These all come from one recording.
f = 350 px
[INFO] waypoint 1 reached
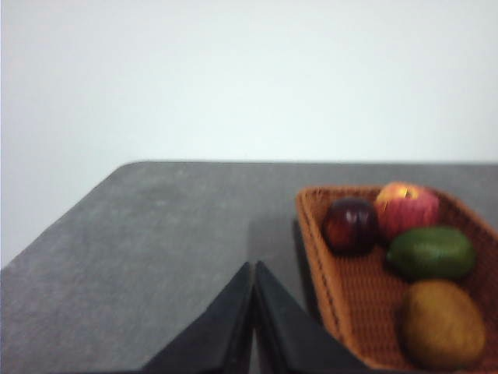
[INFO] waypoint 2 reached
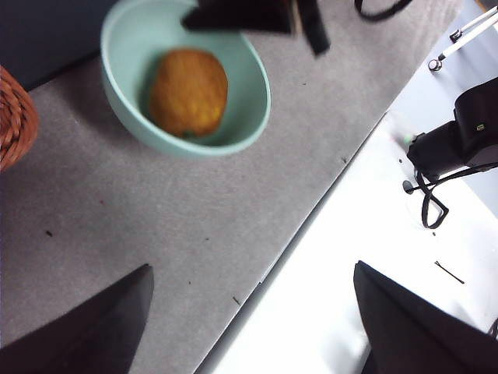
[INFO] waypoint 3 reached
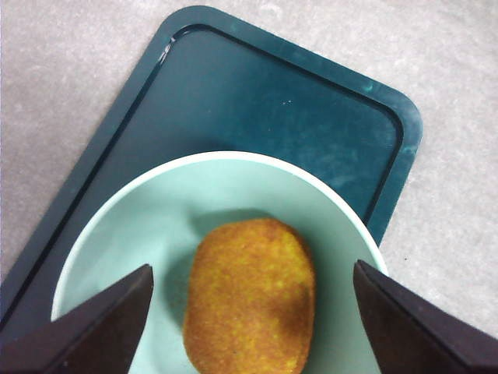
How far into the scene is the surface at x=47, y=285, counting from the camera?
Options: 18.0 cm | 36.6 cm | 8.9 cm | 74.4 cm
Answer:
18.0 cm
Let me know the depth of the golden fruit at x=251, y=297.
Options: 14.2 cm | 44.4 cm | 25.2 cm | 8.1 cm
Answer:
14.2 cm
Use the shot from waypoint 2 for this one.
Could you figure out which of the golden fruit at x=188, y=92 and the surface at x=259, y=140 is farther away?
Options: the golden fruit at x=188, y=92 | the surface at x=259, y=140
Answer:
the surface at x=259, y=140
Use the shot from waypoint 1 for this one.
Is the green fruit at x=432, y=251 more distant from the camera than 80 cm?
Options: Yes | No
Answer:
No
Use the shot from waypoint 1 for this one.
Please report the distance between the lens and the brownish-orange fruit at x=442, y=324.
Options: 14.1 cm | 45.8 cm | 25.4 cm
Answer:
25.4 cm
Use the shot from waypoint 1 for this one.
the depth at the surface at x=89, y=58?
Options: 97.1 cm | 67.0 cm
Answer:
67.0 cm
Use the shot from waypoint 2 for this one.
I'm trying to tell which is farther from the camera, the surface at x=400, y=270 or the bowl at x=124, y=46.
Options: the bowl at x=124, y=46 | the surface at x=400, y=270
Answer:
the surface at x=400, y=270
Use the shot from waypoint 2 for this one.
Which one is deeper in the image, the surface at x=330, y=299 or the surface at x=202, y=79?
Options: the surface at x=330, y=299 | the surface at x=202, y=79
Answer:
the surface at x=330, y=299
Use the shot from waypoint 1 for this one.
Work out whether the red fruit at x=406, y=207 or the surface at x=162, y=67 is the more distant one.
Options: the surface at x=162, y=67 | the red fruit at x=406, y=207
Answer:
the surface at x=162, y=67
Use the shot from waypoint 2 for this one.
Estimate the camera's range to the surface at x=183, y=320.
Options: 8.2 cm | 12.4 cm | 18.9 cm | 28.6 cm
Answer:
28.6 cm
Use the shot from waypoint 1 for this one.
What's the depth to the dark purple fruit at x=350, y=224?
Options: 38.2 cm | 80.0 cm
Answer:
38.2 cm
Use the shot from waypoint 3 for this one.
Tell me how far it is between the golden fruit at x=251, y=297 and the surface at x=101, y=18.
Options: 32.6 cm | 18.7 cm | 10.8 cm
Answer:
18.7 cm
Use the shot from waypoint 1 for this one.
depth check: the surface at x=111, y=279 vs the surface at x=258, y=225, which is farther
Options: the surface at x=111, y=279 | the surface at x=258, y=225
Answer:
the surface at x=258, y=225
